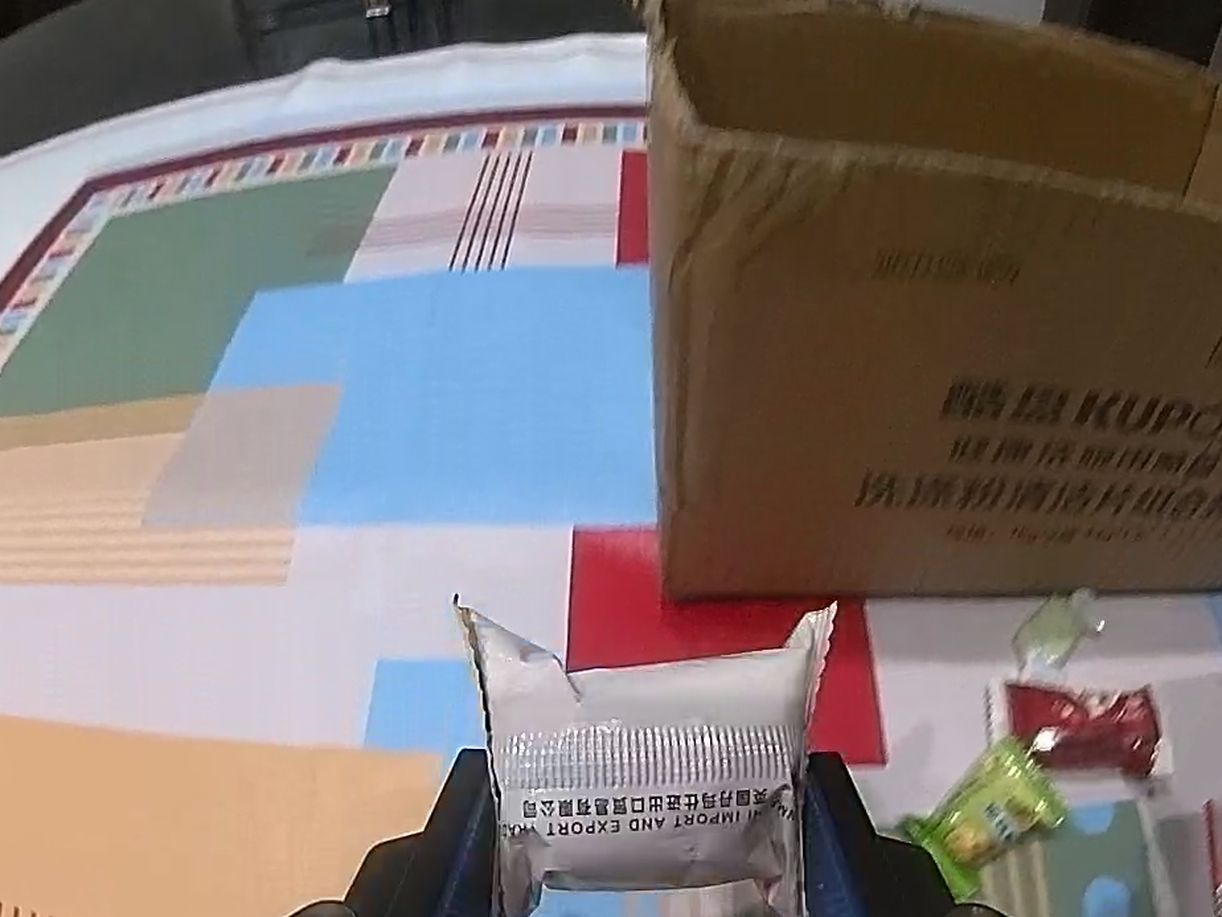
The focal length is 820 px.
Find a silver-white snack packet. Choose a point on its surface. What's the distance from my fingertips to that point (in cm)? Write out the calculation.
Where the fingertips would meet: at (646, 778), depth ≈ 13.1 cm
Silver-white snack packet: at (639, 774), depth ≈ 10.0 cm
Ahead = object depth − fingertip depth = 10.0 − 13.1 = -3.1 cm
Right of the fingertips ≈ -0.1 cm
Down from the fingertips ≈ -0.9 cm
Distance = √(ahead² + right² + down²) = √((-3.1)² + (-0.1)² + (-0.9)²) = 3.2 cm
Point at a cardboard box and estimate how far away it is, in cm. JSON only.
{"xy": [1005, 308], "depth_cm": 16.0}
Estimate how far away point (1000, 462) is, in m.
0.20
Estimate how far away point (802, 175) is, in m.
0.14
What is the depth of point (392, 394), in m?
0.32
